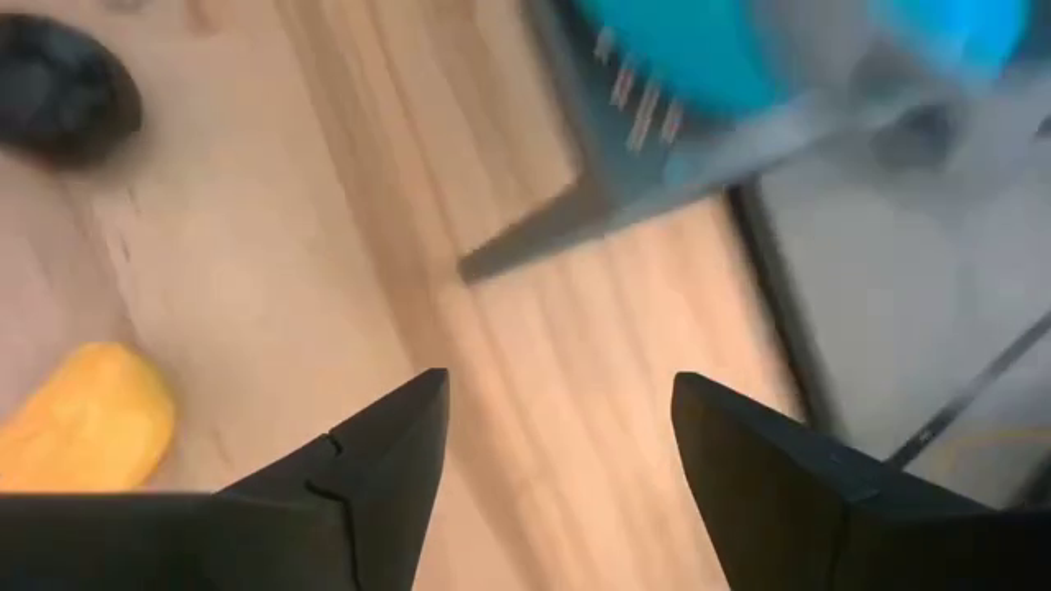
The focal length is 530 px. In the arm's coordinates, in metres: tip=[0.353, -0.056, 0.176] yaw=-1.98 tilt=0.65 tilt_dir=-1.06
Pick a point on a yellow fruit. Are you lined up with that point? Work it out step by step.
Yellow fruit: pixel (82, 417)
Going straight down, the gripper lands at: (389, 381)
Gap right in the image ≈ -0.119 m
Gap up in the image ≈ -0.012 m
Image right, in the arm's axes = (cos(yaw), sin(yaw)) = (cos(-1.98), sin(-1.98)) = (-0.398, -0.917)
Image up, in the arm's axes = (-sin(yaw), cos(yaw)) = (0.917, -0.398)
Move = gap right × image right + gap up × image up = -0.119 × (-0.398, -0.917) + (-0.012) × (0.917, -0.398) = (0.036, 0.114) m
New position = tip + move = (0.353, -0.056) + (0.036, 0.114) = (0.389, 0.058) m
Distance to move = √(0.036² + 0.114²) = 0.120 m
Lined up (within 0.02 m)? 0.120 ≥ 0.02, so no
